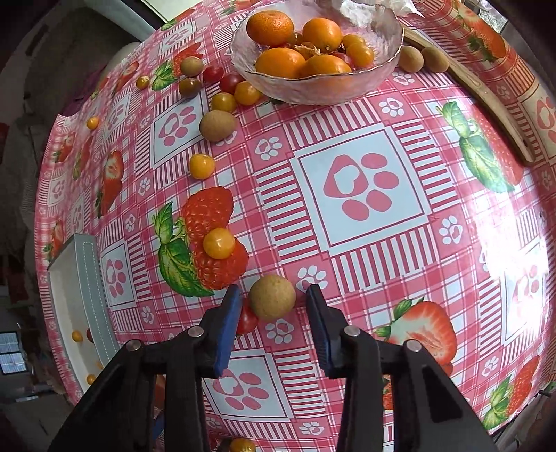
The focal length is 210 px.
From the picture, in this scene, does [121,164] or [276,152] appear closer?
[276,152]

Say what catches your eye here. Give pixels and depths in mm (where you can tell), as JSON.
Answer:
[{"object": "round brown fruit", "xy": [272, 301], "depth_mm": 112}, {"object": "wooden board", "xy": [487, 104]}]

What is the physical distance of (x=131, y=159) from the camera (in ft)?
0.649

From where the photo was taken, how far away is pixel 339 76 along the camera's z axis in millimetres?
82

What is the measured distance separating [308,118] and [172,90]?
0.175 m

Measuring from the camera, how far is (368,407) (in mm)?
41

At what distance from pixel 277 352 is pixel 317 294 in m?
0.058

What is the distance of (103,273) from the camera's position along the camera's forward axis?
0.204m

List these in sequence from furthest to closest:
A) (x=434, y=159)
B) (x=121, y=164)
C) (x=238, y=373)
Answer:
(x=121, y=164)
(x=238, y=373)
(x=434, y=159)

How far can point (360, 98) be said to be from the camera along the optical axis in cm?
12.5

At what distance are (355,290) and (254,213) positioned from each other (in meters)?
0.083

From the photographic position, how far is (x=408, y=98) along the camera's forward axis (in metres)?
0.112

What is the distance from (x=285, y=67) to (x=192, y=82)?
0.338ft

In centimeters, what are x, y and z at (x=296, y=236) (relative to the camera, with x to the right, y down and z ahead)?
(1.5, -0.1, 13.4)

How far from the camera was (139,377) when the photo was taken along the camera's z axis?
5.2 cm

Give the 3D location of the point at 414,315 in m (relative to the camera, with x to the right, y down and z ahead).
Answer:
(0.089, 0.049, 0.106)

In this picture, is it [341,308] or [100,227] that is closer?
[341,308]

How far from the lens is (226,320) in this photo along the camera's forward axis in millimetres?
89
